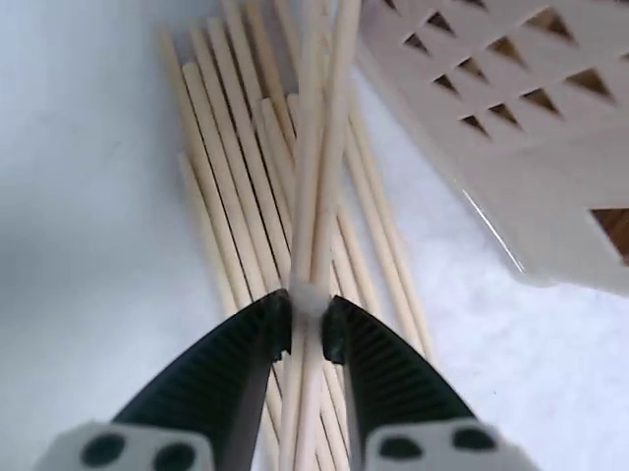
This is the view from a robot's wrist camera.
Query: From where this photo was taken, how far away is pixel (371, 59) in cm? A rough figure will do.
Result: 16 centimetres.
Query: the depth at pixel (419, 420) in cm? A rough figure will do.
Result: 8 centimetres.
Query: Which sits further from the lens, pixel (141, 379) or the cream perforated plastic basket near (511, 147)?
Result: Pixel (141, 379).
Query: What's the distance to pixel (378, 209) from the camera position in cm? A rough figure will do.
Result: 17 centimetres.
